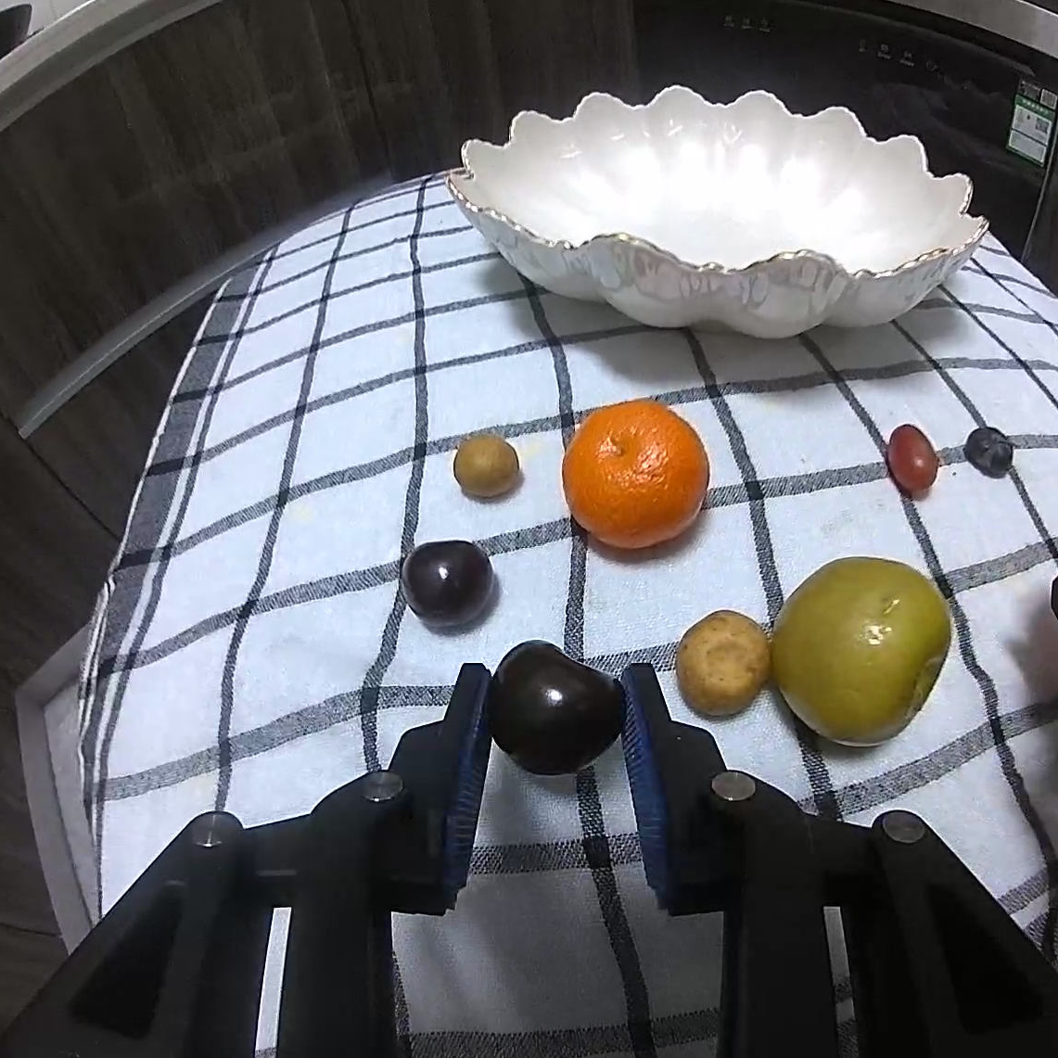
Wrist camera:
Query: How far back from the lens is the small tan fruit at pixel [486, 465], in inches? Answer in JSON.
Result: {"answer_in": 7.7}
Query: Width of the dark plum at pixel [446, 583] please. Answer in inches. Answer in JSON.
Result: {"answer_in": 1.1}
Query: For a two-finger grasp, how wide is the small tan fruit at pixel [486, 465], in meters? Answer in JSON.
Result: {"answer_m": 0.024}
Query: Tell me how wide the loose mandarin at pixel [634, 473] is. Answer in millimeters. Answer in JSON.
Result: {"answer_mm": 45}
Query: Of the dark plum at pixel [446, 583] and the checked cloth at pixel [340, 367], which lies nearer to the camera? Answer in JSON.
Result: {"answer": "dark plum"}
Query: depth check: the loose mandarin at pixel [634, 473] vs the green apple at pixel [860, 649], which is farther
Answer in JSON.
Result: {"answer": "loose mandarin"}
